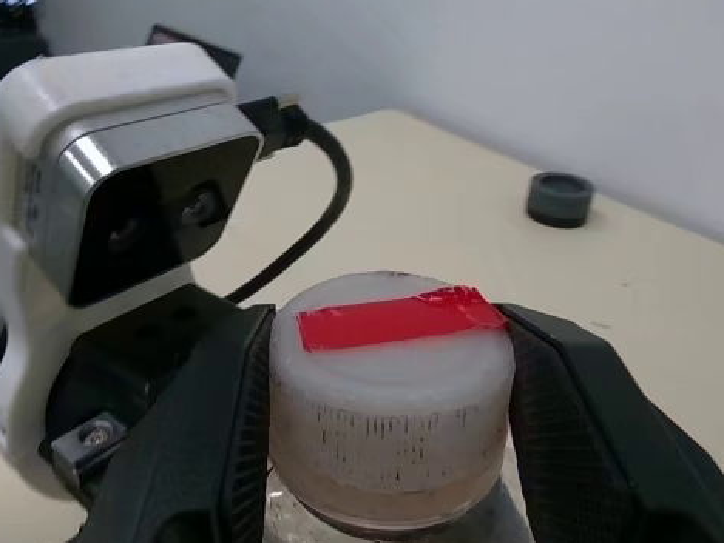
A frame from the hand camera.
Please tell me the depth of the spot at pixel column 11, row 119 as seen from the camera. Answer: 104 millimeters
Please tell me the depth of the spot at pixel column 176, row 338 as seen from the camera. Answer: 147 millimeters
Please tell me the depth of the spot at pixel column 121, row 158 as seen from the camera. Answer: 103 millimeters
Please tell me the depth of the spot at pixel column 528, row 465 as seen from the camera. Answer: 87 millimeters
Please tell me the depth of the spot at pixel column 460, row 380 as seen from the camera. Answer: 84 millimeters
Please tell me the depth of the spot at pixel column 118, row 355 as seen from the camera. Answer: 139 millimeters
